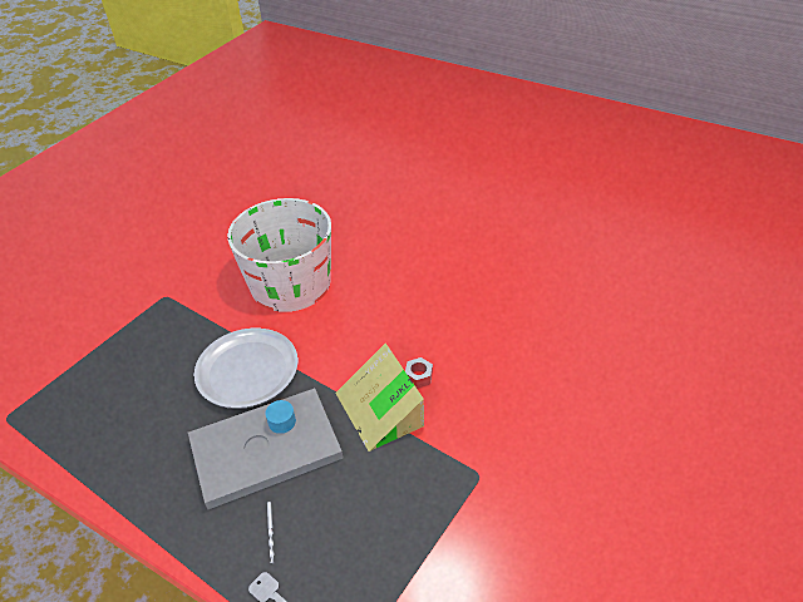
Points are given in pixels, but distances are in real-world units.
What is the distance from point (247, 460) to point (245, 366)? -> 15.0 cm
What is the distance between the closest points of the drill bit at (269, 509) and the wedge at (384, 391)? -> 12.2 cm
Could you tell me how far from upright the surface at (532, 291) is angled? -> 90 deg
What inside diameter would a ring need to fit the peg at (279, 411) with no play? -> 3.2 cm
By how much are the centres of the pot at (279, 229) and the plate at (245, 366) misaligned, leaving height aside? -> 17.1 cm
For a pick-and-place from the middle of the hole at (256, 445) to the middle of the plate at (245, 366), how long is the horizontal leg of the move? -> 12.5 cm
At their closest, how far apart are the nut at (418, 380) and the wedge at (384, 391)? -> 1.2 cm
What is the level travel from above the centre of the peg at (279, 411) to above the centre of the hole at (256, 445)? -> 4.1 cm
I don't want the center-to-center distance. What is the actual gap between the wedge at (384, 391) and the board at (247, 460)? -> 2.3 cm
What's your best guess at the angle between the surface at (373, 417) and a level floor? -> 36 deg
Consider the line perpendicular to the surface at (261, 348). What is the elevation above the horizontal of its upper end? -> 88 deg
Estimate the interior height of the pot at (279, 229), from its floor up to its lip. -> 9.8 cm
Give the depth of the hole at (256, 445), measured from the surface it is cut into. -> 0.4 cm
